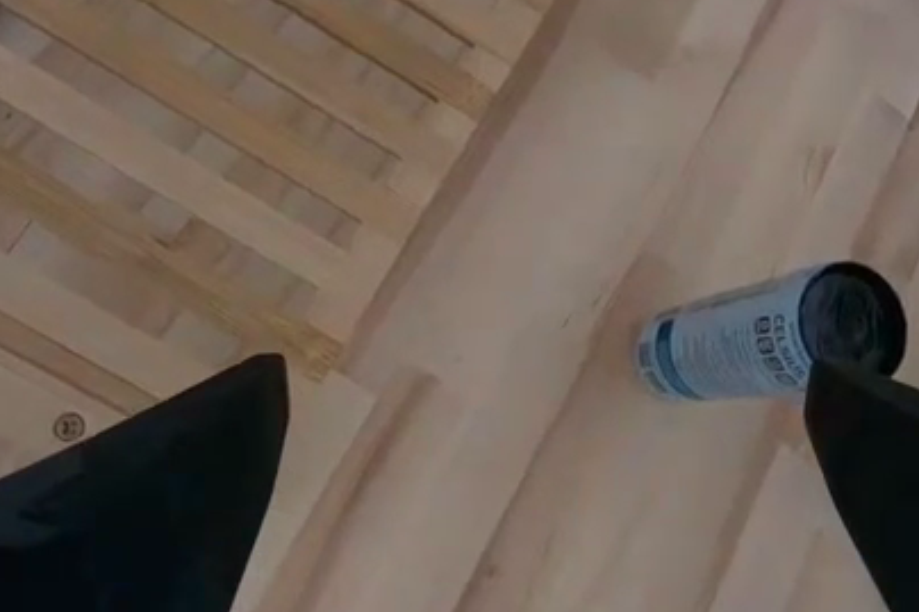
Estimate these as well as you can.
Prompt: What's the along-axis gap between the gripper tips and the can, in millimeters? Leave out the unit.
Response: 196

Prompt: teleop check: sideways distance from claw to the can, in millimeters? Leave out the unit. Use signs: + is right.
Response: 105

